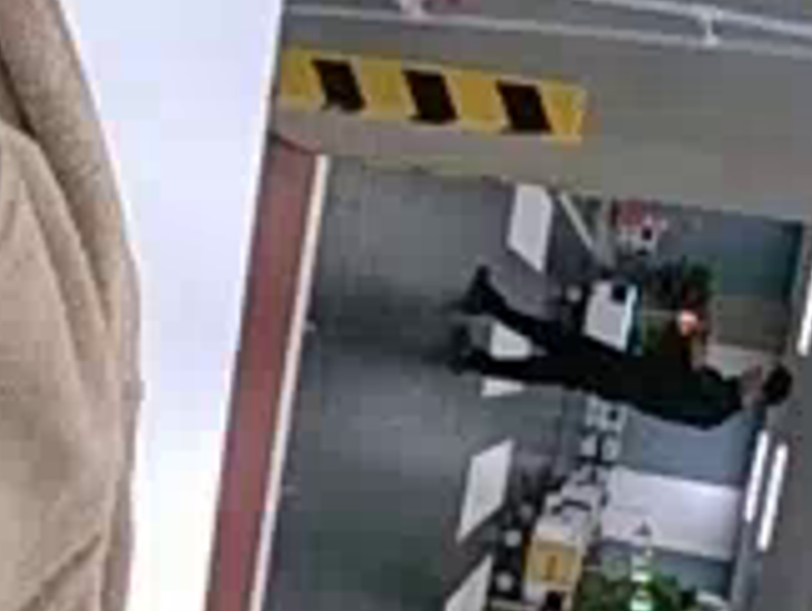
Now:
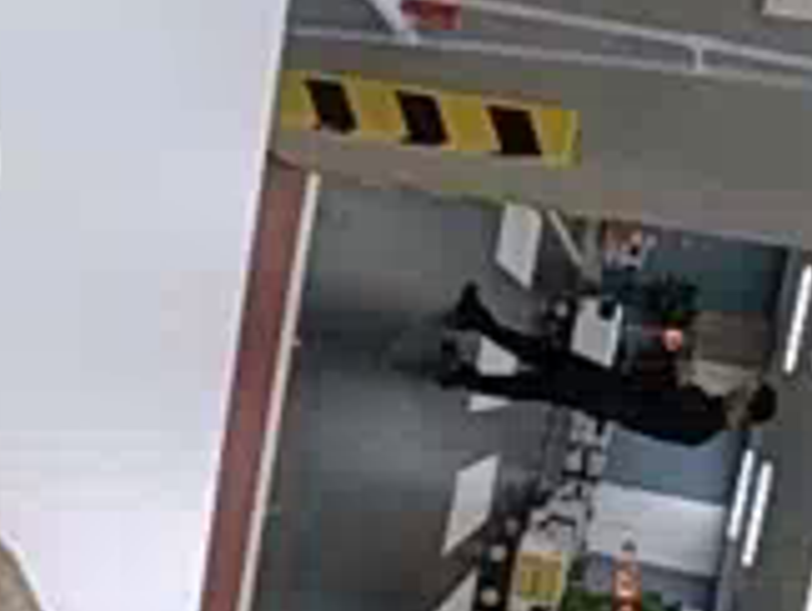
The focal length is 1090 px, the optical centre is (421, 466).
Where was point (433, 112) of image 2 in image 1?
[441, 89]
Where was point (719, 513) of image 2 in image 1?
[734, 496]
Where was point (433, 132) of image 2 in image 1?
[441, 110]
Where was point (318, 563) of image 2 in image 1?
[332, 547]
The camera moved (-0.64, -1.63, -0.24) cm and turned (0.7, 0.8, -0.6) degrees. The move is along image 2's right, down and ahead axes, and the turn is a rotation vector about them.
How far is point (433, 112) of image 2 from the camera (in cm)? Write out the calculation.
Same point in image 1: (441, 89)
Lens distortion: small
Without the rotation = (441, 89) rotated by (-0.7, -0.8, 0.6) degrees = (430, 104)
Disparity in y = 104 - 112 = -8 px, too small to triangulate
Depth ≈ 214.8 cm
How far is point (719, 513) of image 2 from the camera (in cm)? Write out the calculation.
Same point in image 1: (734, 496)
Lens distortion: small
Without the rotation = (734, 496) rotated by (-0.7, -0.8, 0.6) degrees = (717, 512)
Disparity in x = 717 - 719 = -2 px, too small to triangulate
Depth ≈ 1176.2 cm
